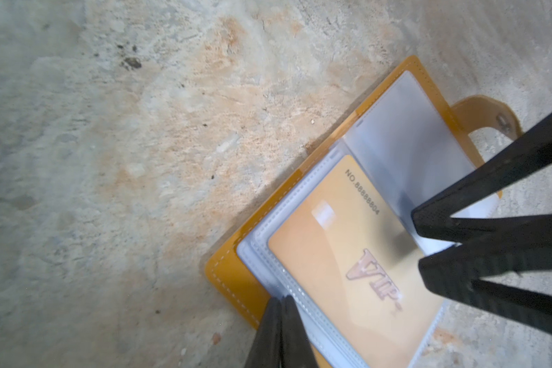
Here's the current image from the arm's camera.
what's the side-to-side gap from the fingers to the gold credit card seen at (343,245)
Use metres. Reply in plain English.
0.030 m to the right, more or less.
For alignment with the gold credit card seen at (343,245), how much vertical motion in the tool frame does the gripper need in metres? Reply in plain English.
Around 0.014 m up, I think.
